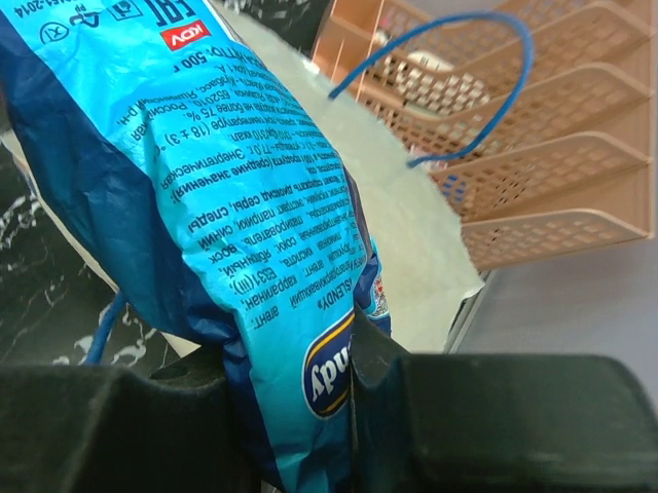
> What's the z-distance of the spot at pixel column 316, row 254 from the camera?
85 mm or so.
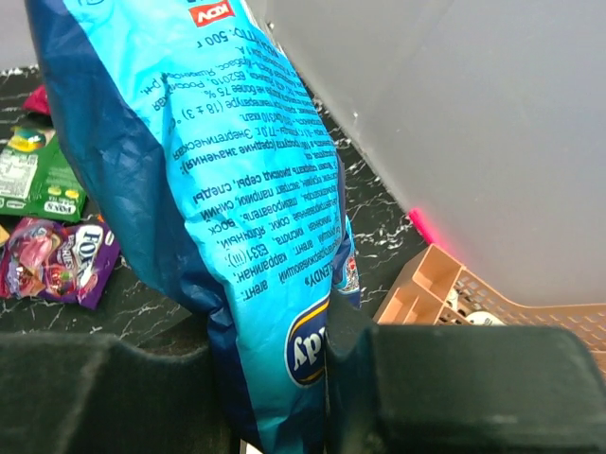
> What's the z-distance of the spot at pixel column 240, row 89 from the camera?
81 mm or so.
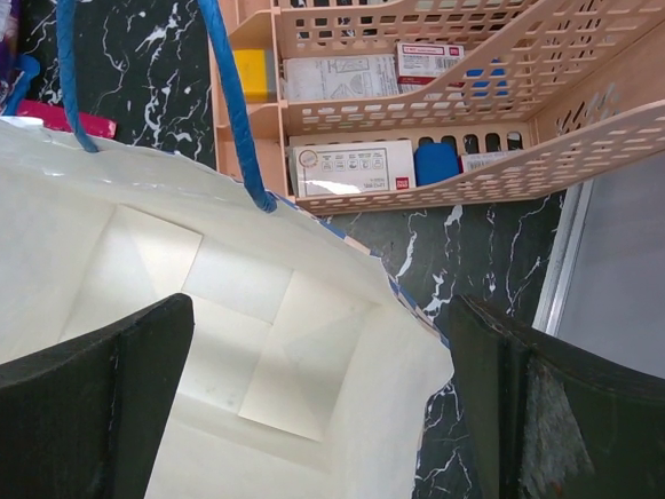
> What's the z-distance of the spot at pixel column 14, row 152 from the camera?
203 mm or so.
